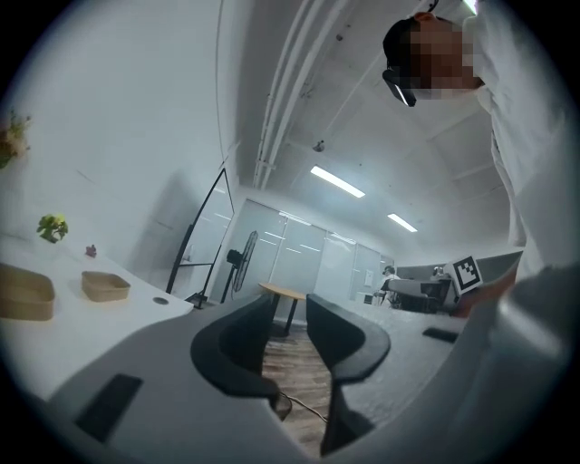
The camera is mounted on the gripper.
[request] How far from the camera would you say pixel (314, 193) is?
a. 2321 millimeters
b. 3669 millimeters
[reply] b
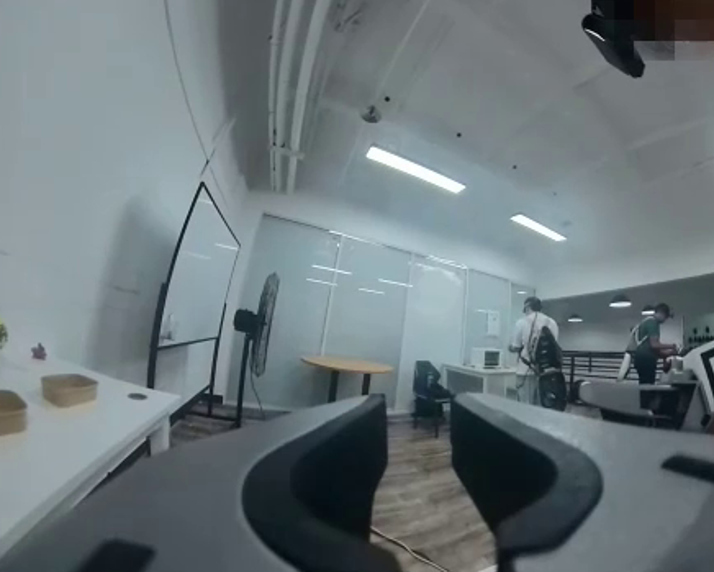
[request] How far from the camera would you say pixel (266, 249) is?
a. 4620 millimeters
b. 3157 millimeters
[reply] b
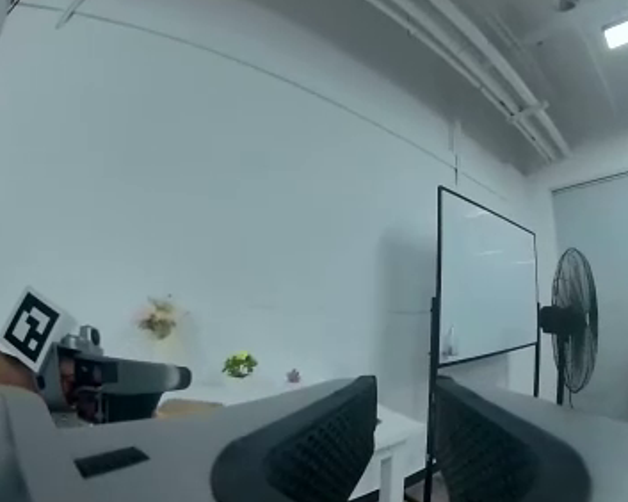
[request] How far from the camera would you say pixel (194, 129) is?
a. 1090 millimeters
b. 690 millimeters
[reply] a
